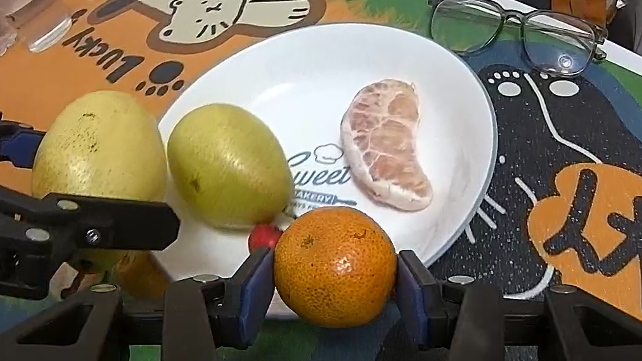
**Question:** First claim: the orange at 335,259 is nearer the camera than the peeled pink segment at 381,119. Second claim: the peeled pink segment at 381,119 is nearer the camera than the orange at 335,259. Which is true, the first claim or the second claim?
(A) the first claim (B) the second claim
**Answer:** (A) the first claim

**Question:** Dragging both straight at the camera, does the peeled pink segment at 381,119 reach it after the orange at 335,259?
(A) yes (B) no
**Answer:** (A) yes

